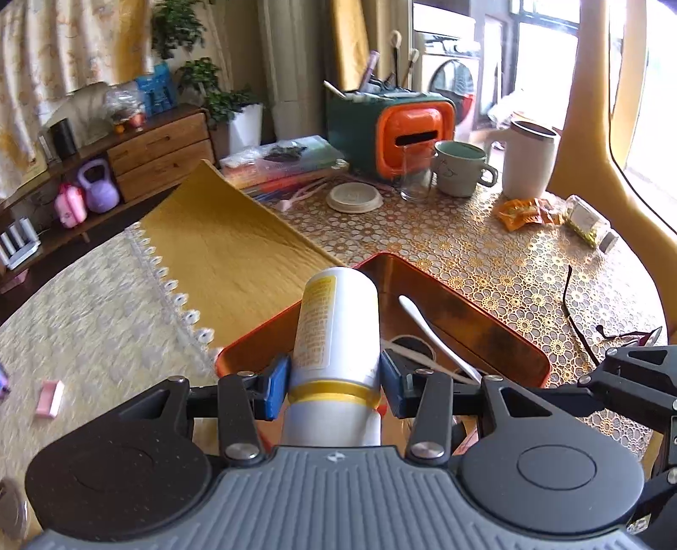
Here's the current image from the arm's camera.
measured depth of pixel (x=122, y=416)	6cm
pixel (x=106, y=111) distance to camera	106cm
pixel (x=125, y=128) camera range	117cm
